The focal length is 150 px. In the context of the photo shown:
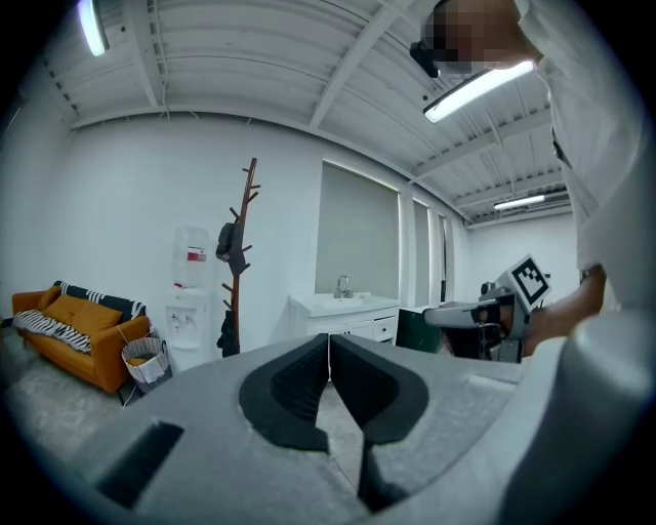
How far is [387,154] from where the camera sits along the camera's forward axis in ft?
6.72

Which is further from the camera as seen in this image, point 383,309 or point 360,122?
point 360,122

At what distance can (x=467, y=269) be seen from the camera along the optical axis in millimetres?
3596

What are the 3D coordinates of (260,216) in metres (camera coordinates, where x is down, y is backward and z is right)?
(-0.417, -1.405, -0.653)

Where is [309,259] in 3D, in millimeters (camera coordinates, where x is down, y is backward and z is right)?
(1, -1595, -200)

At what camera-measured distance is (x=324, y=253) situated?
5.857 ft

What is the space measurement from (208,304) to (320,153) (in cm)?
206.3

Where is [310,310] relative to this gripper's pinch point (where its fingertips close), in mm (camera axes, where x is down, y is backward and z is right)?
(294, -921, -133)

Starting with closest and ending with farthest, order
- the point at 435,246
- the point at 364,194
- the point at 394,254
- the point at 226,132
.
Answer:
the point at 226,132, the point at 364,194, the point at 394,254, the point at 435,246

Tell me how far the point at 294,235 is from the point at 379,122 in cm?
178.6

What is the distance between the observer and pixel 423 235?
287.2 cm

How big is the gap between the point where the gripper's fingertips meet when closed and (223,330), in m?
0.87

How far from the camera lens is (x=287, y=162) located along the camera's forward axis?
1555 millimetres

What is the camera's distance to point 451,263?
3.19 m

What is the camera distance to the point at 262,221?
1.41 meters

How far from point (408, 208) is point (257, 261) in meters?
2.53

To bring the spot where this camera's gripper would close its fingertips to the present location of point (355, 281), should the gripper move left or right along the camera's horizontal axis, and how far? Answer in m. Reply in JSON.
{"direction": "right", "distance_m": 0.340}

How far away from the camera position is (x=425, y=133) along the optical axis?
1.55m

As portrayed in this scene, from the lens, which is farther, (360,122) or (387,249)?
(387,249)

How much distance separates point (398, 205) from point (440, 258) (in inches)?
58.70

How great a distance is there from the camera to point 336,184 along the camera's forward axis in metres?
1.95

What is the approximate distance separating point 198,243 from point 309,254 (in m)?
1.01

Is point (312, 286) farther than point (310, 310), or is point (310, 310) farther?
point (312, 286)

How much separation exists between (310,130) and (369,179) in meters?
1.17

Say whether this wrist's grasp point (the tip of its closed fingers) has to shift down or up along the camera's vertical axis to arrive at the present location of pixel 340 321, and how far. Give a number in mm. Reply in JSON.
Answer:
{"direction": "down", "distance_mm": 431}

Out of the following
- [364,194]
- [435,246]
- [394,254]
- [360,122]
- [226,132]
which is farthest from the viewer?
[435,246]

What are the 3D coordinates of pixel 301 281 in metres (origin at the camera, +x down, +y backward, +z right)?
(0.220, -1.546, -0.268)
